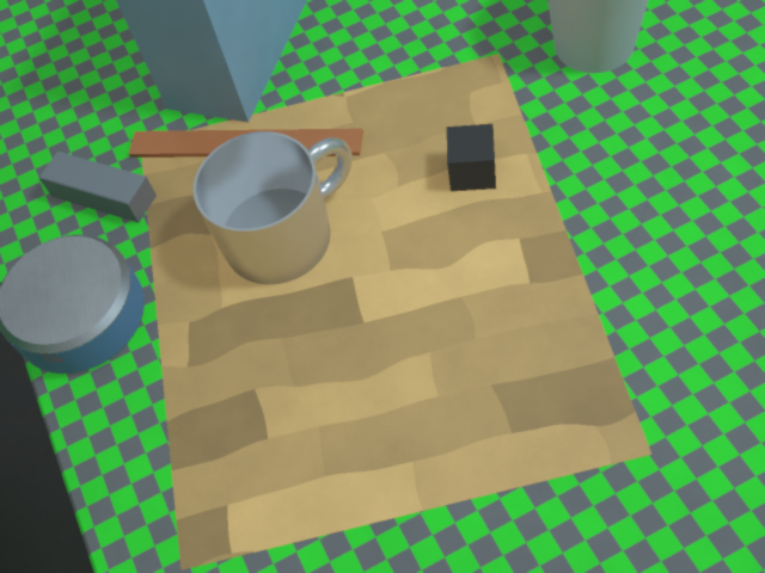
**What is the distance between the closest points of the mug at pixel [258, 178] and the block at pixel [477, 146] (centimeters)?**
6.0 cm

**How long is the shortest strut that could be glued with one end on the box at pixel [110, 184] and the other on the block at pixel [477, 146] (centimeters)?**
20.0 cm

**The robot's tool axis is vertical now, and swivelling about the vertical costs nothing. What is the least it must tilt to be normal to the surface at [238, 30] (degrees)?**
90 deg

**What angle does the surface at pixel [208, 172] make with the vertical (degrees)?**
1 deg

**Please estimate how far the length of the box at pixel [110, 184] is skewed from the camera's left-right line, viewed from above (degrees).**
23 deg

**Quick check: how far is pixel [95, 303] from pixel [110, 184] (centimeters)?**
10.1 cm

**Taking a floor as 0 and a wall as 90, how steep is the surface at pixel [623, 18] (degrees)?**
83 deg

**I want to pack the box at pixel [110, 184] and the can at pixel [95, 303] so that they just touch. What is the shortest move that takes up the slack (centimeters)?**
3.3 cm

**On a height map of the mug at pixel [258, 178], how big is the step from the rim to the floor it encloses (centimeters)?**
5.4 cm

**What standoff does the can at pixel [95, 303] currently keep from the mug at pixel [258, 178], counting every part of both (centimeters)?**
5.4 cm

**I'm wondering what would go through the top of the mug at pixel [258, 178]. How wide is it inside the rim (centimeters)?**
7.1 cm

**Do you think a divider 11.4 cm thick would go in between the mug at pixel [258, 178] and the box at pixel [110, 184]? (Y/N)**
N

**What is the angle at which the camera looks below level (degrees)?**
58 deg

